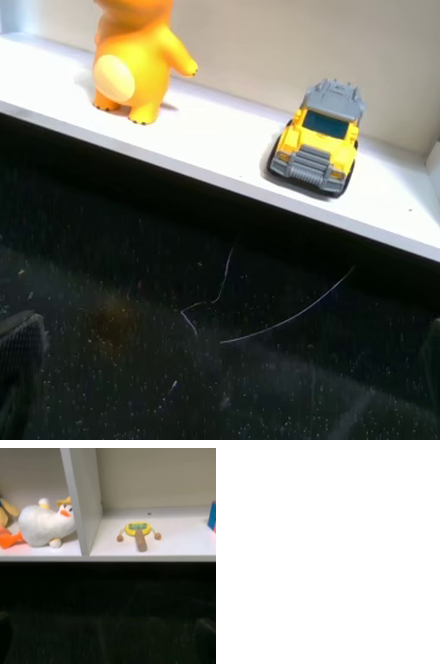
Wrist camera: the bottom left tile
**Distance between end-effector fingertips and the white duck at <44, 524>? Use centimetres. Just the number.**
28.4

**Is the tool tip left of the rattle at <138, 534>? Write 1 for yes and 0 for no.**
1

**After a 40 centimetres push forward along its pointing axis, is the end effector still shy of the rattle at <138, 534>? Write 1 for yes and 0 for no.**
0

